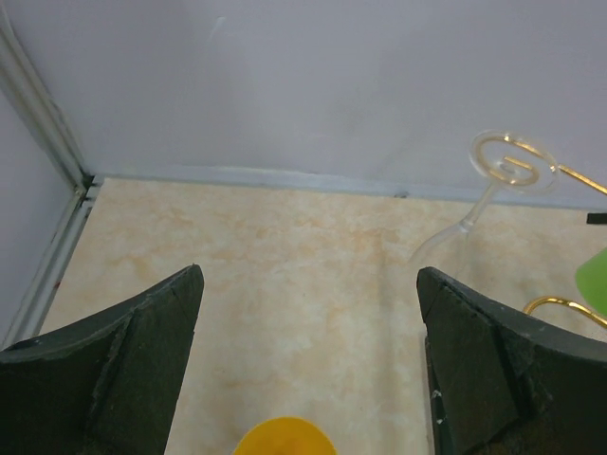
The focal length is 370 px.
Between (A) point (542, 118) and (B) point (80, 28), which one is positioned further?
(A) point (542, 118)

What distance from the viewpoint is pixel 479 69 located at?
479 mm

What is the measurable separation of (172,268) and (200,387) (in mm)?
169

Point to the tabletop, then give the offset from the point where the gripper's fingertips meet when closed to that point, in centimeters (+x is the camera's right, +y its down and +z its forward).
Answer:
(303, 246), offset (-0.8, 0.9, 41.2)

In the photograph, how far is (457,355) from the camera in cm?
10.9

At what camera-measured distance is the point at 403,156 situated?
608mm

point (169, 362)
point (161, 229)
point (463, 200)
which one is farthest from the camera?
point (463, 200)

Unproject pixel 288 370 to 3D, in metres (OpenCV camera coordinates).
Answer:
(-0.024, 0.175, 0.456)

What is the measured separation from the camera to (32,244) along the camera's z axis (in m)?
0.529

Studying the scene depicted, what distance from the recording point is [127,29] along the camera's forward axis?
1.439 feet

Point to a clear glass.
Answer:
(512, 160)

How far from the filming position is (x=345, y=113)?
1.766 feet

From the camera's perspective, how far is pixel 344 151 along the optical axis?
0.600 metres

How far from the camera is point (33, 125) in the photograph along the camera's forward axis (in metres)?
0.510

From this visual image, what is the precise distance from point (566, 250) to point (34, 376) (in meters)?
0.717

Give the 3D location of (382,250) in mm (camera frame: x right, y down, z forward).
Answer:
(114, 35, 569)

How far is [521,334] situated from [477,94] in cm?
51.2

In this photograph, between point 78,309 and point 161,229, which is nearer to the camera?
point 78,309

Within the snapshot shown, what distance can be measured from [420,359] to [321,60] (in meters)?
0.406
